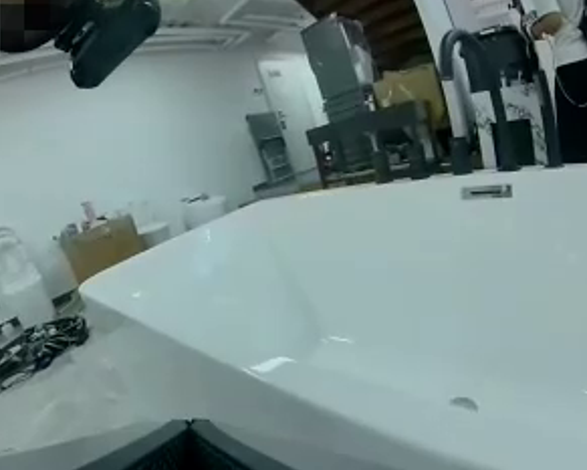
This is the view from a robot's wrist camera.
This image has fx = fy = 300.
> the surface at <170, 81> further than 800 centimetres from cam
nope
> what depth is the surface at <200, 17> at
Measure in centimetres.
343.2 centimetres
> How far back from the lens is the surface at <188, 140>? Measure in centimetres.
365.7 centimetres
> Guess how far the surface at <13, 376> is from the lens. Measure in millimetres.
1165 millimetres
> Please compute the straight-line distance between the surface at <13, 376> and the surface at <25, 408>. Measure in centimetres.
48.3 centimetres
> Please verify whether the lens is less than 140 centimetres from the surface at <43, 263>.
nope
